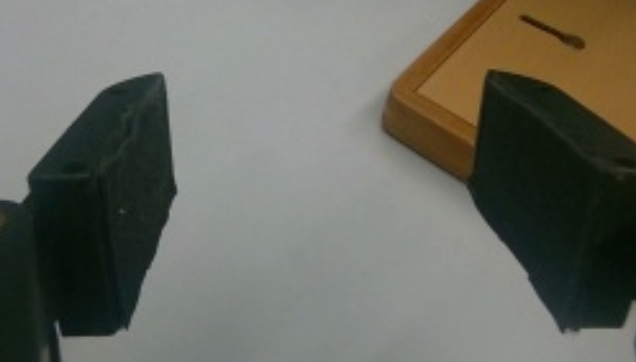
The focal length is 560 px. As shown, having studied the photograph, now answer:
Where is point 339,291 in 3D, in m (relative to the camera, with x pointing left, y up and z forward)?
(-0.007, -0.035, 0.183)

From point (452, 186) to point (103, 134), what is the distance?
158mm

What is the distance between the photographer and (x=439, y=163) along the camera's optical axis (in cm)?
21.8

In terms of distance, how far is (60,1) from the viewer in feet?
0.834

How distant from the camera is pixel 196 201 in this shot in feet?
0.645

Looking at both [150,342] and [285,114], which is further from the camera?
[285,114]

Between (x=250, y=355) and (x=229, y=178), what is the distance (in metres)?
0.065

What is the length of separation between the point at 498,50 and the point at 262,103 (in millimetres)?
102

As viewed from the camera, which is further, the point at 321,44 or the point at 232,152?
the point at 321,44

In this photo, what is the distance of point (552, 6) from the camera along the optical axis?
0.860 feet

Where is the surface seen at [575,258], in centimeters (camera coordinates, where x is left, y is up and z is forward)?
(-3.7, -1.1, 8.2)

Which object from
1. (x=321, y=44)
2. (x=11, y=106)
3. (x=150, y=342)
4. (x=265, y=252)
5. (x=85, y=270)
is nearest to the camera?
(x=85, y=270)

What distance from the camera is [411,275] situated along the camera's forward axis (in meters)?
0.190

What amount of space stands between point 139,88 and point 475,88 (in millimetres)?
156

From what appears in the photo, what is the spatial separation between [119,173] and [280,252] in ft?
0.374

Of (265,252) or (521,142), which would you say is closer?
(521,142)

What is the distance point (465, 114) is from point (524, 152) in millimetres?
122

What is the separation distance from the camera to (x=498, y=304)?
18.8cm

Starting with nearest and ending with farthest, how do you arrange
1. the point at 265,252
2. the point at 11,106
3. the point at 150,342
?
the point at 150,342 < the point at 265,252 < the point at 11,106

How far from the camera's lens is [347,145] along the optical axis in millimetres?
221

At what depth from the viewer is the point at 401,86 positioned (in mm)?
220

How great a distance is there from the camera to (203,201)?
19.7cm

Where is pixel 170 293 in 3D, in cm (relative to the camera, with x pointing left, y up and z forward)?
(4.6, -3.5, 17.5)
